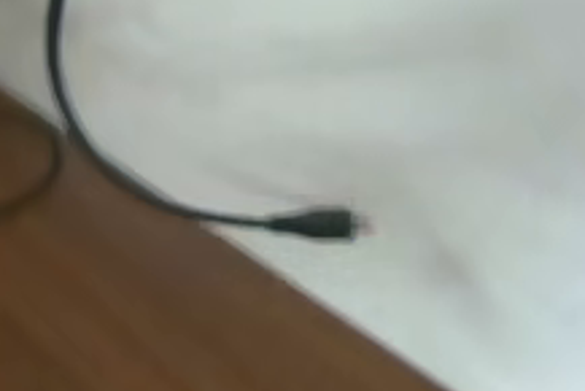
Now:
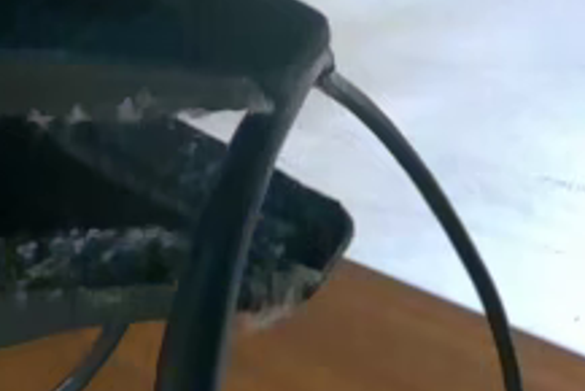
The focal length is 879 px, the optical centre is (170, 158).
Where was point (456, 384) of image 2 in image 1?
[265, 349]
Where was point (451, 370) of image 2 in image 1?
[264, 337]
